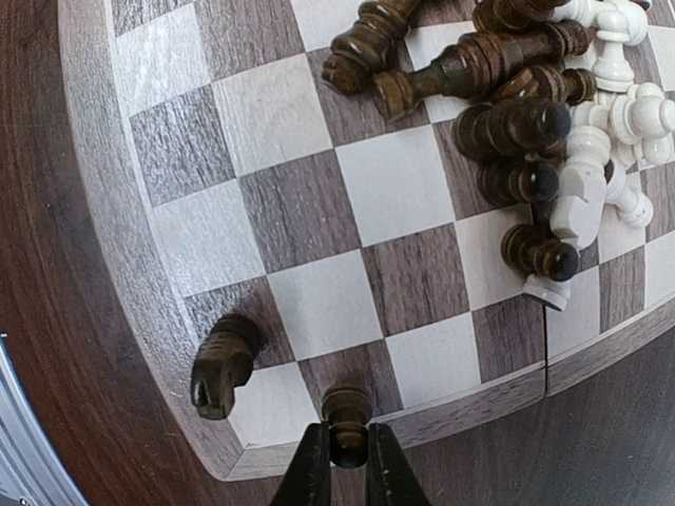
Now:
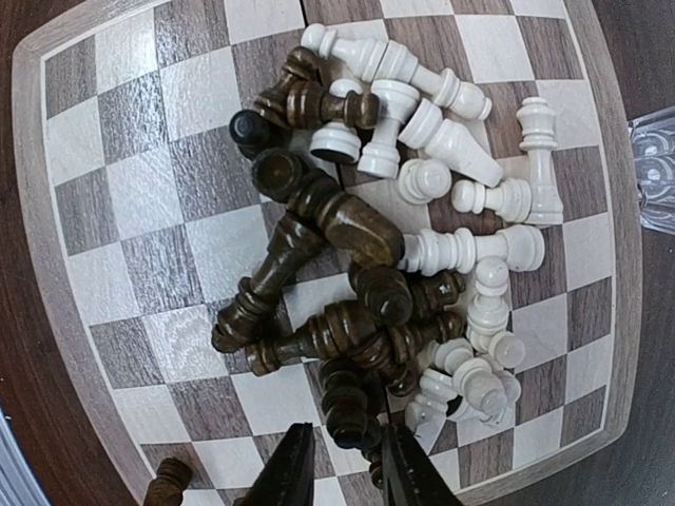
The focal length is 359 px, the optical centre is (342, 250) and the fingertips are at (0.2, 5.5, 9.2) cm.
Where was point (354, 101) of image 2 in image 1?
out of view
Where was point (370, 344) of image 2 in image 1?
[518, 75]
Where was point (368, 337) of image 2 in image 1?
[517, 67]
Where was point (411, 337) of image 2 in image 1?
[557, 75]
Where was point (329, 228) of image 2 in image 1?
out of view
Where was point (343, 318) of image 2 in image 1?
[491, 39]
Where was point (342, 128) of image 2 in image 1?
out of view
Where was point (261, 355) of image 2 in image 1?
[397, 81]
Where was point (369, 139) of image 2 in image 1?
out of view
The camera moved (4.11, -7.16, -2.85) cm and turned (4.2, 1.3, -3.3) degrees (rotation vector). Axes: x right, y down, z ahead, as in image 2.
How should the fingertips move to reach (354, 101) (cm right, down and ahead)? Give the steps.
Same point in image 1: out of view, so can't triangulate
Depth ≈ 10.1 cm
Right of the camera ≈ 0.4 cm
Down from the camera ≈ -4.4 cm
From the fingertips = (right, down, depth) − fingertips = (0.4, -4.4, 10.1) − (0.2, 5.5, 9.2) = (0.2, -9.9, 0.9) cm
Between the fingers? no
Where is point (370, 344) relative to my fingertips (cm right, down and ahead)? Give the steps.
Same point in image 1: (518, 75)
Lens distortion: too large to triangulate
Depth ≈ 11.6 cm
Right of the camera = (x − centre x) × depth ÷ focal length = (370 − 342) × 11.6 ÷ 359 = 0.9 cm
Down from the camera = (y − centre y) × depth ÷ focal length = (344 − 250) × 11.6 ÷ 359 = 3.0 cm
From the fingertips = (right, down, depth) − fingertips = (0.9, 3.0, 11.6) − (0.2, 5.5, 9.2) = (0.7, -2.5, 2.4) cm
Between the fingers? no
